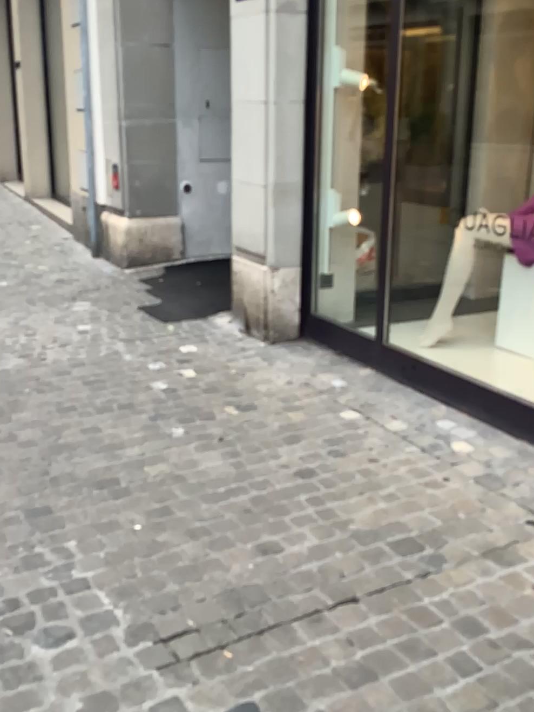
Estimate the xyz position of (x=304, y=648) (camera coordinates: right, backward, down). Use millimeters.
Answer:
(97, -2211, 747)

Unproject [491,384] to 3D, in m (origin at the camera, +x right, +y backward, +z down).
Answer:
(0.97, -3.70, 0.12)

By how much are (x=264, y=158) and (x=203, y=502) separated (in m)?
2.23

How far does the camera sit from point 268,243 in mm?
4695

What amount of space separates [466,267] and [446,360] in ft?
2.00

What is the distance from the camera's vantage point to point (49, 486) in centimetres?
315

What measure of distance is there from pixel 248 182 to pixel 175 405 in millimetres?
1427

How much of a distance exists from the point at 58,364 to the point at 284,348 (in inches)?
48.0

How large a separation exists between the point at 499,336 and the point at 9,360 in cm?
258

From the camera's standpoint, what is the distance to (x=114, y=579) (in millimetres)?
2534

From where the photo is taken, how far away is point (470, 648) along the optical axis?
220 centimetres

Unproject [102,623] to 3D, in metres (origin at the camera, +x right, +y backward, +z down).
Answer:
(-0.44, -2.32, 0.72)

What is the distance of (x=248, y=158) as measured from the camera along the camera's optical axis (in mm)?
4611

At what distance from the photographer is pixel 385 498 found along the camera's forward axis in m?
3.00

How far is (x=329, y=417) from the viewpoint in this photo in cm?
373

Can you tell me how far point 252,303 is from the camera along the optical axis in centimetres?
484

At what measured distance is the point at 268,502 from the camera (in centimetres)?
299
